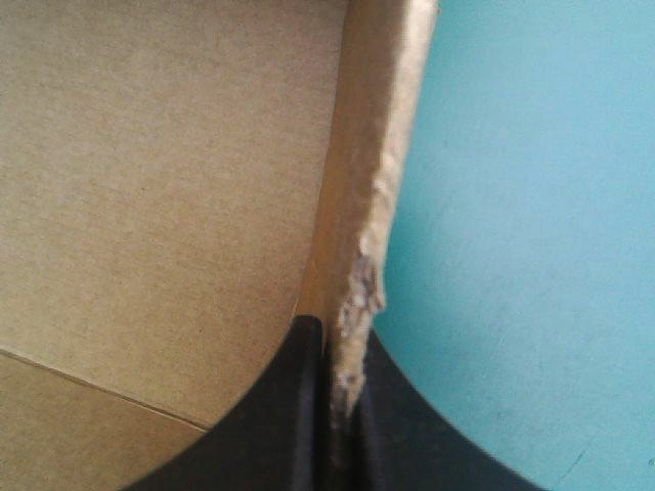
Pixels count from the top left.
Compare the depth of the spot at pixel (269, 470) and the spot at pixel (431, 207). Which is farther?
The spot at pixel (431, 207)
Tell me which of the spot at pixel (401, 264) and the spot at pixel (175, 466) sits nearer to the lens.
The spot at pixel (175, 466)
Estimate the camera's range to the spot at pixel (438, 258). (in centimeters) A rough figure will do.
34 centimetres
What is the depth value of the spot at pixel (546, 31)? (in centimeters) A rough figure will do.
37 centimetres
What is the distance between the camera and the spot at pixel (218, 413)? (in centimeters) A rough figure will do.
22 centimetres
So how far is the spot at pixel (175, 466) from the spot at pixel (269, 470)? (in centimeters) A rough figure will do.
1 centimetre
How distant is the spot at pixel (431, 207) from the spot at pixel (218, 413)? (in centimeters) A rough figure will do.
20 centimetres
